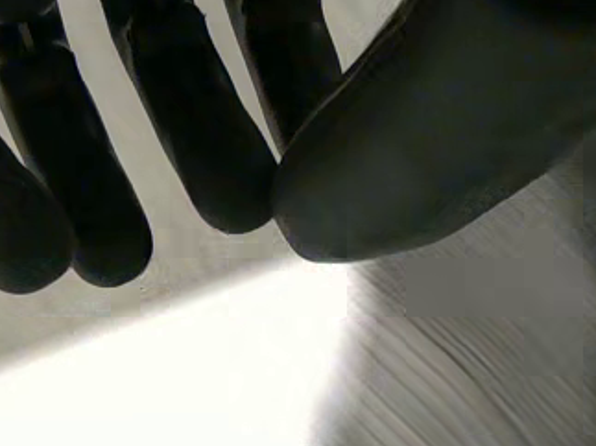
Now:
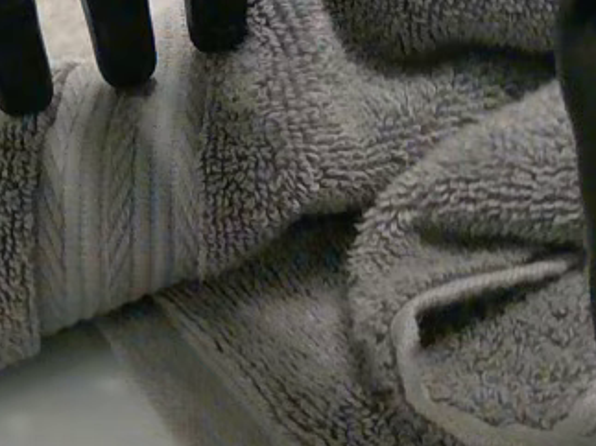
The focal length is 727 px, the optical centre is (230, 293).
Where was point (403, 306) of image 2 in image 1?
out of view
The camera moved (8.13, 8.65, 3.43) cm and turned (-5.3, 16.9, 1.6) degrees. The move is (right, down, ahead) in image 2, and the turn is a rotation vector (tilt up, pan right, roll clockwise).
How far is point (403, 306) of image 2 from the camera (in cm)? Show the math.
Same point in image 1: out of view, so can't triangulate
Estimated depth ≈ 13.3 cm
